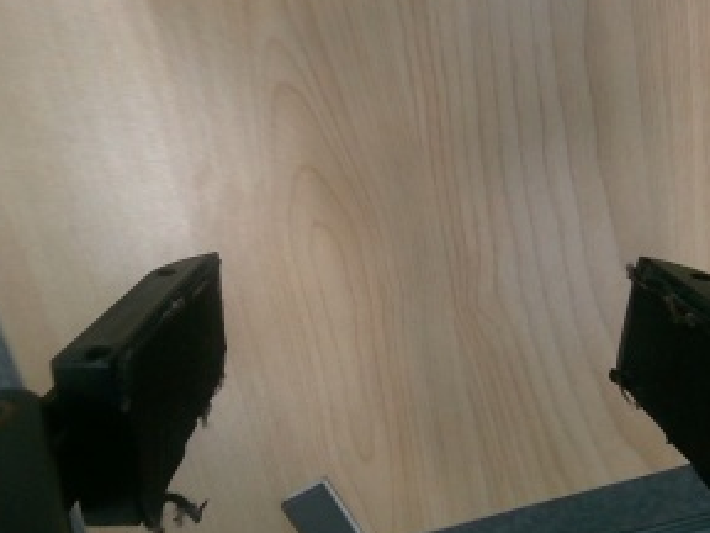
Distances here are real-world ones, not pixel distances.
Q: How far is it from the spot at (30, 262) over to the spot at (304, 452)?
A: Looks like 12.9 cm.
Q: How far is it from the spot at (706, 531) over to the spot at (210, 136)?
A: Looks like 122.0 cm.
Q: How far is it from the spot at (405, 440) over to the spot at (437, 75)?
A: Looks like 14.8 cm.
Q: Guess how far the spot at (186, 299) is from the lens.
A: It's roughly 8.4 cm from the lens.
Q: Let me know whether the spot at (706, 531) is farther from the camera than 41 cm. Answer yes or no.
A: yes
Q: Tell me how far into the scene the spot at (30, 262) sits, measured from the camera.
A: That's 20.0 cm.
